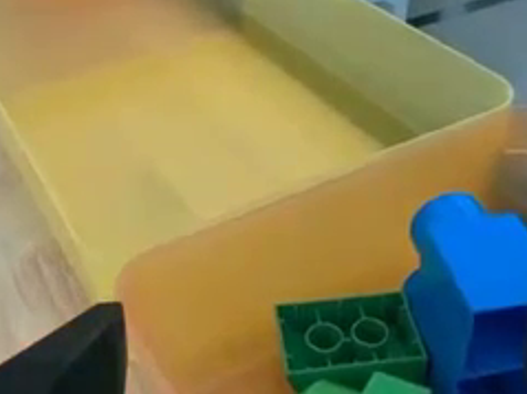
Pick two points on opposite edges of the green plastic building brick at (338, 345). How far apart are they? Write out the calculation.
Real span ≈ 4.8 cm
Endpoints: (282, 351), (418, 337)
Apparent span = √((418 − 282)² + (351 − 337)²) = 137 px
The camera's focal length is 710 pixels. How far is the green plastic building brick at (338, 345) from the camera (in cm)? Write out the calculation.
Depth = focal length × real span / apparent span = 710 × 4.8 / 137 = 24.9 cm
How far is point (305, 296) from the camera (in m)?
0.269
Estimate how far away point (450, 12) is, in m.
2.488
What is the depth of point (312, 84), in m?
0.411
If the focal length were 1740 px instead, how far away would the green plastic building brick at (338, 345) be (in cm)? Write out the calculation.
Depth = focal length × real span / apparent span = 1740 × 4.8 / 137 = 61.0 cm
